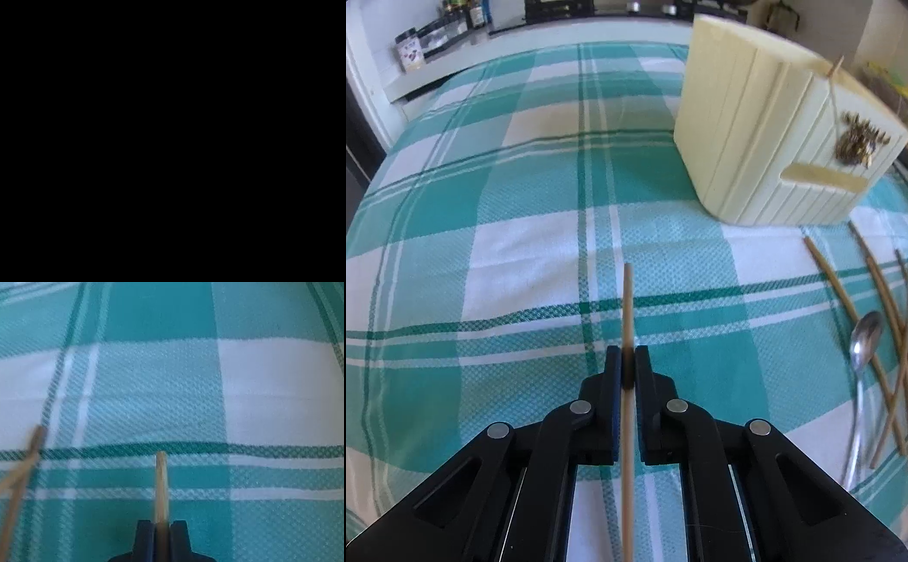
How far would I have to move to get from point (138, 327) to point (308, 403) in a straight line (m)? 0.115
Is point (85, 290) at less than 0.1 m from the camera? Nope
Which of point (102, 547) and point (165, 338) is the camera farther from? point (165, 338)
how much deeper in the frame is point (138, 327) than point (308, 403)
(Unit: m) 0.038
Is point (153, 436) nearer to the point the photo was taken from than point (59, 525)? Nope
